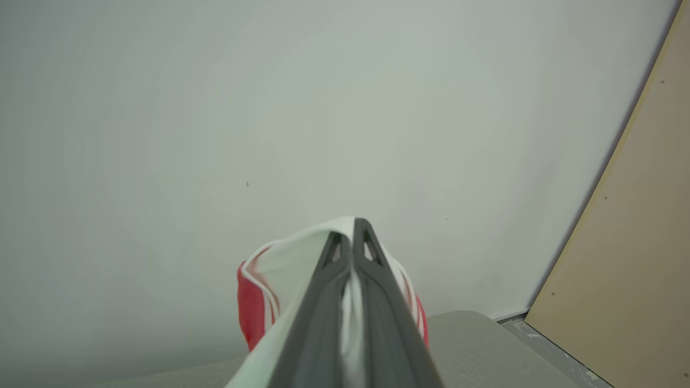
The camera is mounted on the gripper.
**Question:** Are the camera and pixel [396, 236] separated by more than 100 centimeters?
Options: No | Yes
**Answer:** No

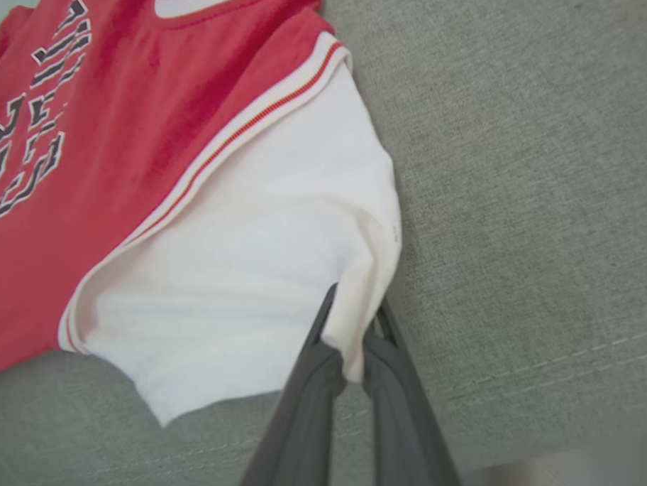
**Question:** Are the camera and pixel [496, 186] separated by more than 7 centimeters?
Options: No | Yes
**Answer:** Yes

